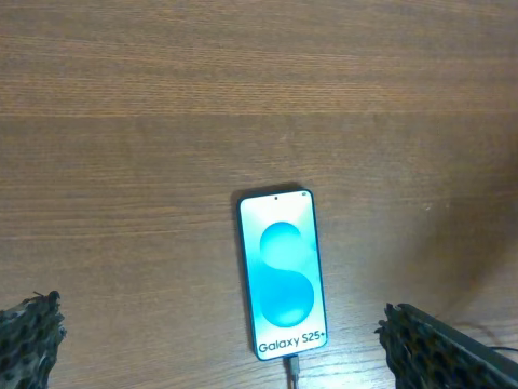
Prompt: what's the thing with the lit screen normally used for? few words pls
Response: Calls, messaging and apps

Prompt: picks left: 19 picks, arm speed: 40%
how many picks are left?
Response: There are 19 picks left.

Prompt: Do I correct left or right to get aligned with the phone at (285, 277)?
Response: Right.

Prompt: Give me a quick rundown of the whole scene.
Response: A phone with a lit screen reading Galaxy S25+ lies on a brown wood-grain surface, with a cable at its bottom end. Two dark, textured gripper fingers show at the lower left and lower right edges. The rest of the surface is mostly clear.

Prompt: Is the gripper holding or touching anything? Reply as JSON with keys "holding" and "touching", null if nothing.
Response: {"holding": null, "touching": null}

